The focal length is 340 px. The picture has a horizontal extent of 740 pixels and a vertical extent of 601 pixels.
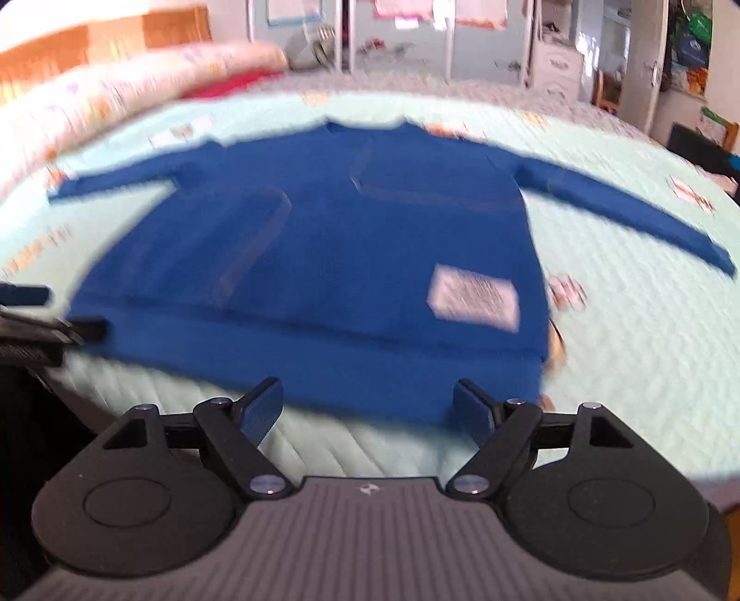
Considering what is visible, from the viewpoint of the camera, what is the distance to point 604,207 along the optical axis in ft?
1.115

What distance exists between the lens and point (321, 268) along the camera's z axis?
9.58 inches

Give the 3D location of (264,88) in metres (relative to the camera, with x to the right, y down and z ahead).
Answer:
(-0.405, -0.803, 1.074)

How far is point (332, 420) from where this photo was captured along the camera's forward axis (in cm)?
16.7

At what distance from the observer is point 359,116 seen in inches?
24.77

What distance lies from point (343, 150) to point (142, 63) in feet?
2.755

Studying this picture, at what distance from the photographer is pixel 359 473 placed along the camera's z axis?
147mm

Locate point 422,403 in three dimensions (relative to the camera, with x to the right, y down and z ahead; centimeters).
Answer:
(2.5, 5.1, 16.6)

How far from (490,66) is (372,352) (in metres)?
2.523

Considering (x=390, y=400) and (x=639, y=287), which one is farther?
(x=639, y=287)

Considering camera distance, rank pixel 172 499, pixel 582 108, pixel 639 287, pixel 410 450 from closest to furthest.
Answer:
pixel 172 499, pixel 410 450, pixel 639 287, pixel 582 108

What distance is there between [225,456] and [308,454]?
0.098m

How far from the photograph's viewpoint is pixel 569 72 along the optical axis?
172.8cm

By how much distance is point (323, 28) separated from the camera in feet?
6.070

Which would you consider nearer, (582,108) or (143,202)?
(143,202)

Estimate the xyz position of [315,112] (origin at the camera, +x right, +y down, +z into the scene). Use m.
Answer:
(-0.123, -0.416, 0.668)

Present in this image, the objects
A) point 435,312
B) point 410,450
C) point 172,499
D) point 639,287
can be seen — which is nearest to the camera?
point 172,499

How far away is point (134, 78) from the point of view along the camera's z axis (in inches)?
25.04

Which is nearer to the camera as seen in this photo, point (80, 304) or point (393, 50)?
point (80, 304)

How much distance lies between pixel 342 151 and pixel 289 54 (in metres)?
2.324

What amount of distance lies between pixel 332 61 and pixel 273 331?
2.531 meters

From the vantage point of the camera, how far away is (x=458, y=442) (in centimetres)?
15.7

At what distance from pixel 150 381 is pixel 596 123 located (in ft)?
4.301
